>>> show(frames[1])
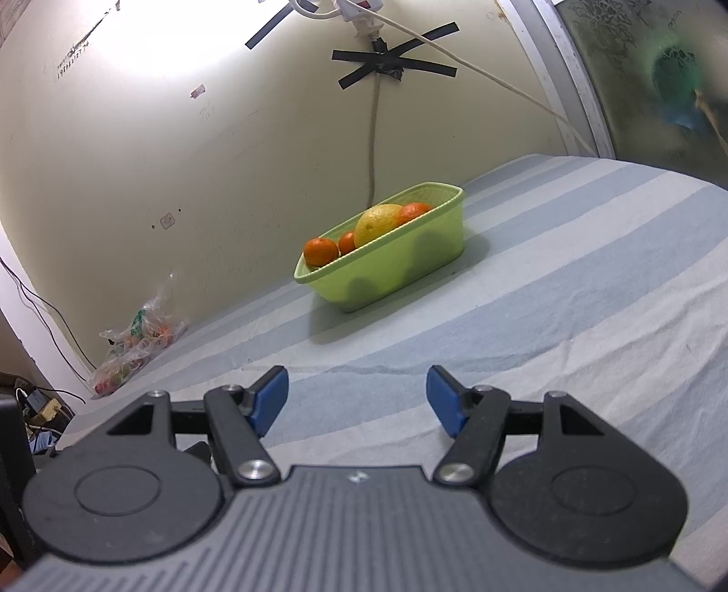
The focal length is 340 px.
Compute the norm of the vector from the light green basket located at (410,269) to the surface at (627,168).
27.0 cm
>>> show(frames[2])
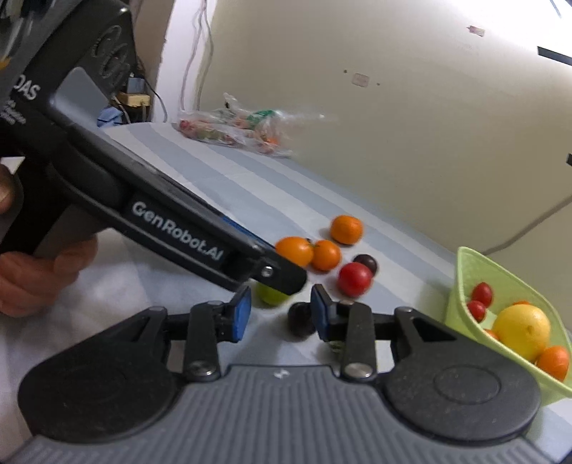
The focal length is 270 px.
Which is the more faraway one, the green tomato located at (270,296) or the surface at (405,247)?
The surface at (405,247)
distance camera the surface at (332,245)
24.2 cm
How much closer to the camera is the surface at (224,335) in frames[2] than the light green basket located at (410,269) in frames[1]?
19.8 cm
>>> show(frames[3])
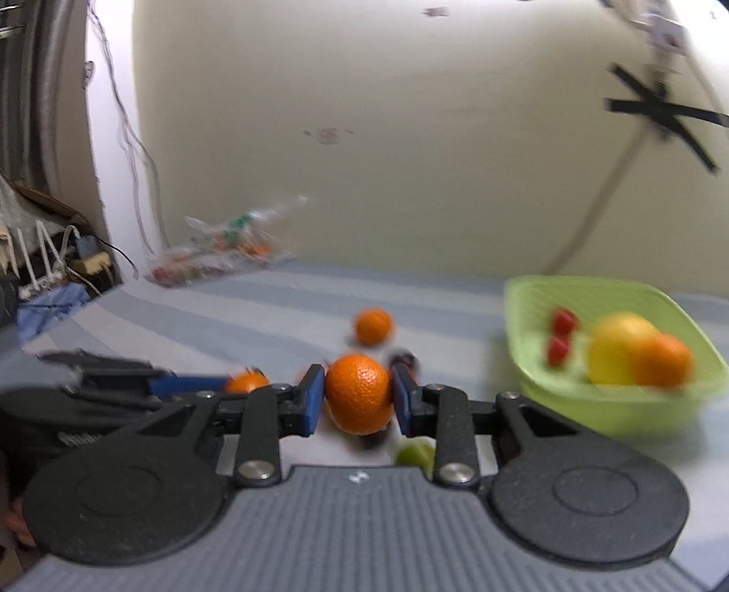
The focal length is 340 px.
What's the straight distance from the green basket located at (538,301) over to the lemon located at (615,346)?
12.7 cm
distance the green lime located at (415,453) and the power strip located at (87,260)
83.4 cm
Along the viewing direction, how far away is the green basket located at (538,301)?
30.0 cm
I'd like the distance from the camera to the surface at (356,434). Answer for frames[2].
3.5 cm
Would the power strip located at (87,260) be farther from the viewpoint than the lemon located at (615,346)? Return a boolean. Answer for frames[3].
True
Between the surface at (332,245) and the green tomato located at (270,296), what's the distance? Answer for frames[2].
8.4 cm
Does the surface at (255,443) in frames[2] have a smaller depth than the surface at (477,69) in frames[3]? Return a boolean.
True
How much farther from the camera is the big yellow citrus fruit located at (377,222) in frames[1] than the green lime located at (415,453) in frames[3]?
13.6 cm
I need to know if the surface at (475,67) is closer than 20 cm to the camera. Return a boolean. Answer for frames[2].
False
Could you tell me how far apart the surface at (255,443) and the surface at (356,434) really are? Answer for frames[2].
1.8 cm
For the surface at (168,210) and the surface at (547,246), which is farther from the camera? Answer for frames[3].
The surface at (168,210)
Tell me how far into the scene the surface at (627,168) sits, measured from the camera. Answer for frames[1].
26.0 cm
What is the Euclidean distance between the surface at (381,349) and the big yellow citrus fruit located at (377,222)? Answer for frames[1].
12.5 cm
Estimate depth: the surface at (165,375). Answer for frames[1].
45.5 cm
